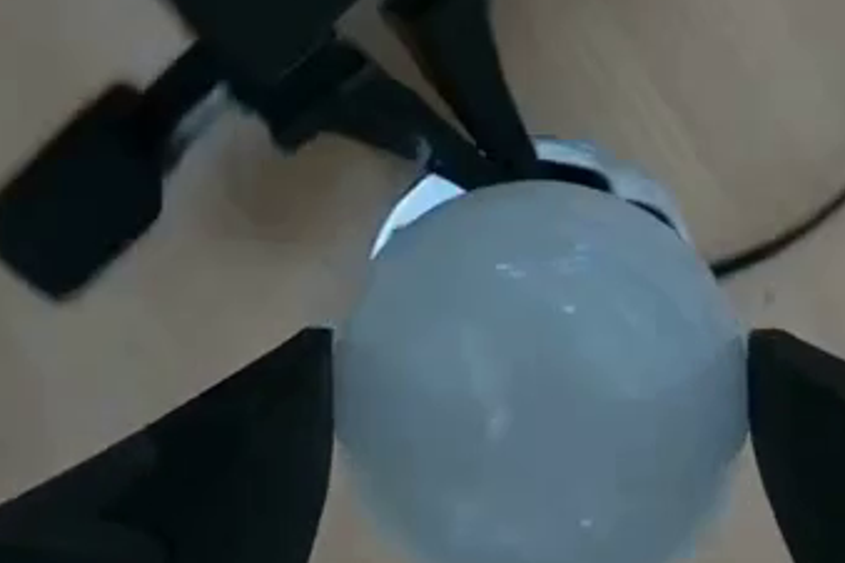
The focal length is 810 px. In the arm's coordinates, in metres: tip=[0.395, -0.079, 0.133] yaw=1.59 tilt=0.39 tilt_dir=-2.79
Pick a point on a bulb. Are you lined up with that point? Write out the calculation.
Bulb: at (542, 335)
Spot straight below the gripper: (540, 352)
Gap right in the picture ≈ 0.001 m
Gap up in the picture ≈ 0.004 m
Picture right, in the arm's axes = (cos(yaw), sin(yaw)) = (cos(1.59), sin(1.59)) = (-0.019, 1.000)
Picture up, in the arm's axes = (-sin(yaw), cos(yaw)) = (-1.000, -0.019)
Move = gap right · picture right + gap up · picture up = 0.001 · (-0.019, 1.000) + 0.004 · (-1.000, -0.019) = (-0.004, 0.001) m
New position = tip + move = (0.395, -0.079) + (-0.004, 0.001) = (0.391, -0.078) m
Distance to move = √((-0.004)² + 0.001²) = 0.004 m
Lined up (within 0.02 m)? 0.004 < 0.02, so yes
